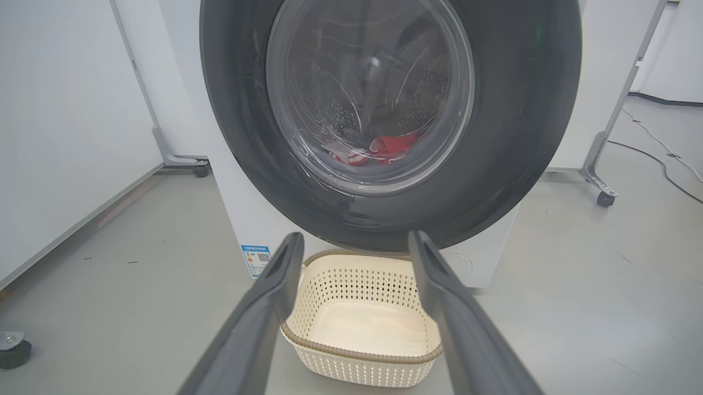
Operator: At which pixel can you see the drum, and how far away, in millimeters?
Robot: x=392, y=148, 494 millimeters
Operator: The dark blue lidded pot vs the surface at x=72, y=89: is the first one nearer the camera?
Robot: I don't see any dark blue lidded pot in this image.
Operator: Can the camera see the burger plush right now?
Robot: No.
